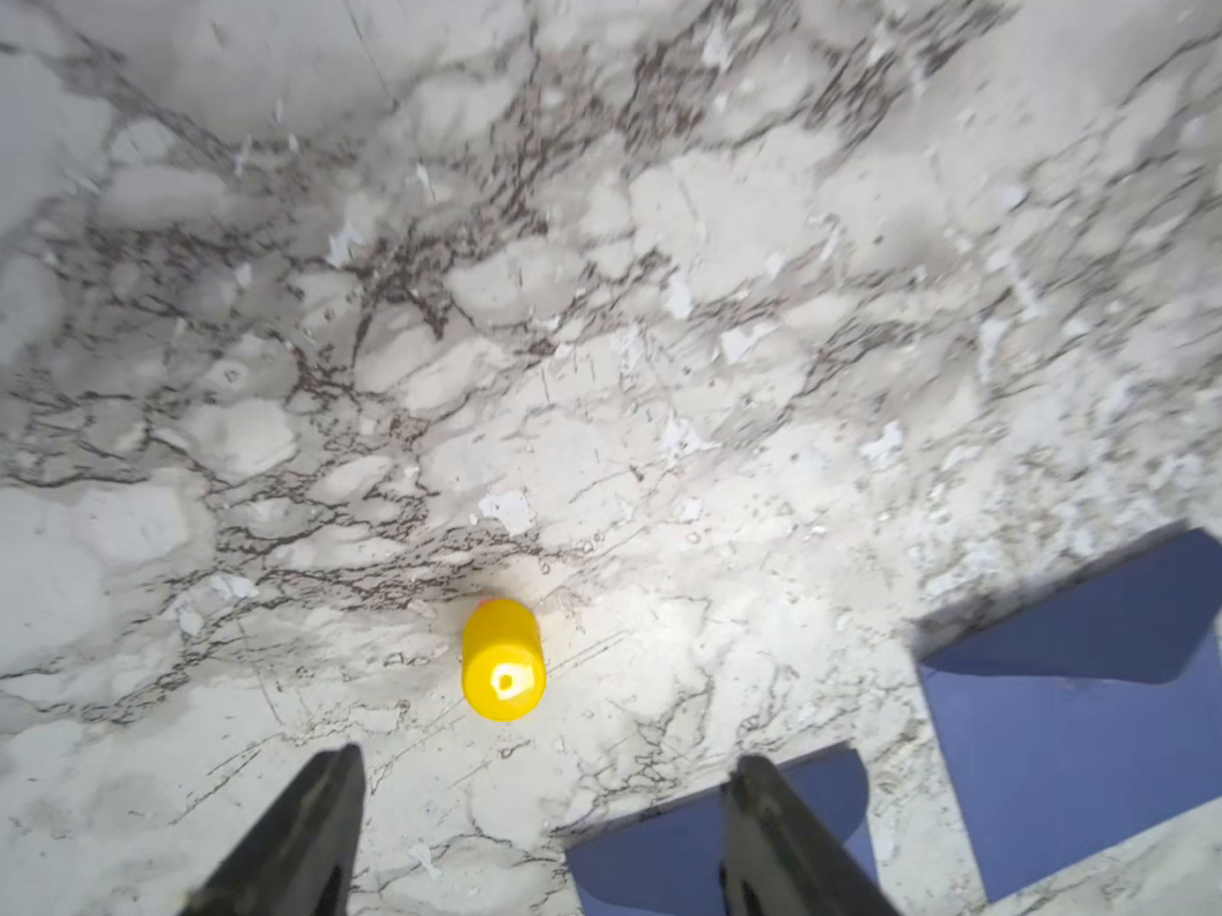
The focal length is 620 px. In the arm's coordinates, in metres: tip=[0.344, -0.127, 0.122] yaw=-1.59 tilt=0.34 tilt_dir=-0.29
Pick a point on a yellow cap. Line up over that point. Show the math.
Yellow cap: at (504, 652)
Spot straight below the gripper: (502, 544)
Offset right in the picture: about -0.001 m
Offset up in the picture: about -0.022 m
Picture right, in the arm's axes = (cos(yaw), sin(yaw)) = (cos(-1.59), sin(-1.59)) = (-0.019, -1.000)
Picture up, in the arm's axes = (-sin(yaw), cos(yaw)) = (1.000, -0.019)
Move = offset right * picture right + offset up * picture up = -0.001 * (-0.019, -1.000) + (-0.022) * (1.000, -0.019) = (-0.022, 0.001) m
Goal = tip + move = (0.344, -0.127) + (-0.022, 0.001) = (0.322, -0.126) m
Length of the move = sqrt((-0.022)^2 + 0.001^2) = 0.022 m
Lined up to begin with (within 0.02 m)? 0.022 >= 0.02, so no
